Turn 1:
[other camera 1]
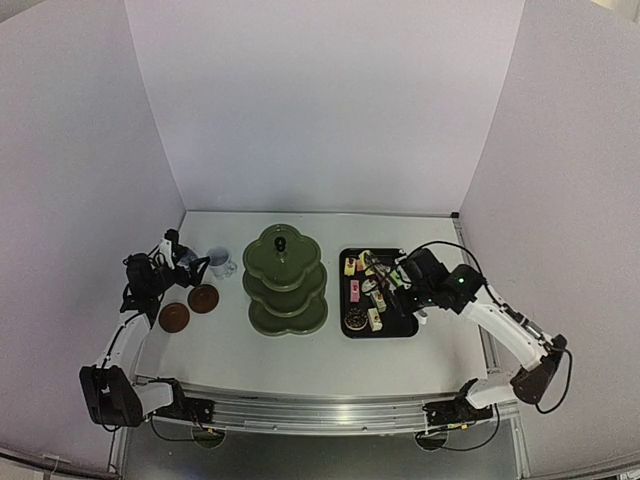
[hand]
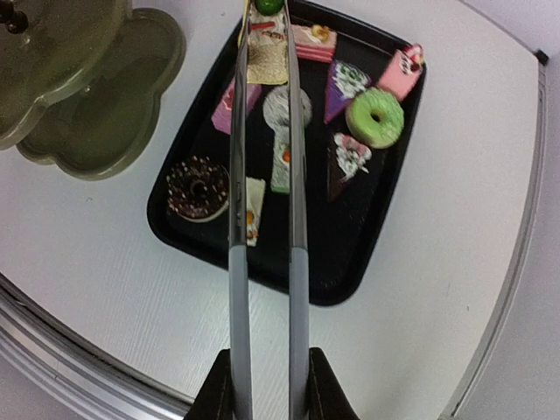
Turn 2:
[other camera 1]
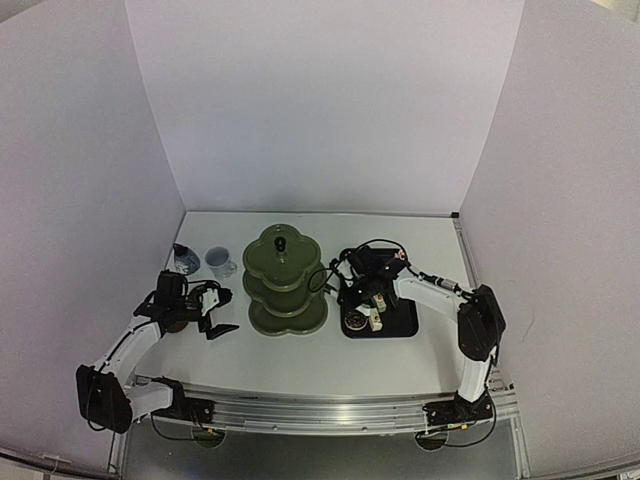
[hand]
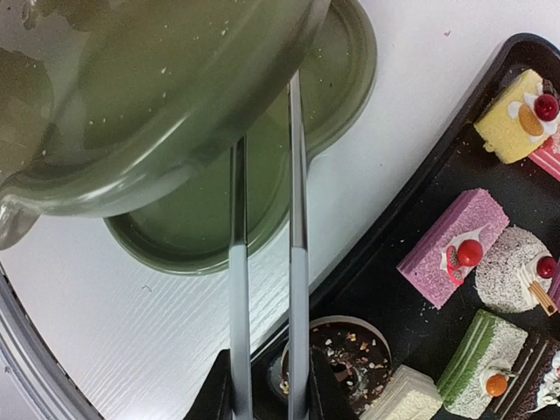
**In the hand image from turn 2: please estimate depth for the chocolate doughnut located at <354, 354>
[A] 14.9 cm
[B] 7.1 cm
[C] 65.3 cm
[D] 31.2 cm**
A

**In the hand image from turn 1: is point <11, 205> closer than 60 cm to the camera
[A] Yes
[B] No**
A

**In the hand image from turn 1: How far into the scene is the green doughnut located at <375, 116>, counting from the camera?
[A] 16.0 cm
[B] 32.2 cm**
B

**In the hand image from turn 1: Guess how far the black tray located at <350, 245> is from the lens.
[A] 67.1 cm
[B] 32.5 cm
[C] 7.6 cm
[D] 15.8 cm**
B

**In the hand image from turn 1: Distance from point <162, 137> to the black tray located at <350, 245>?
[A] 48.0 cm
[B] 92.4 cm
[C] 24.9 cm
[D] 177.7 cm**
C

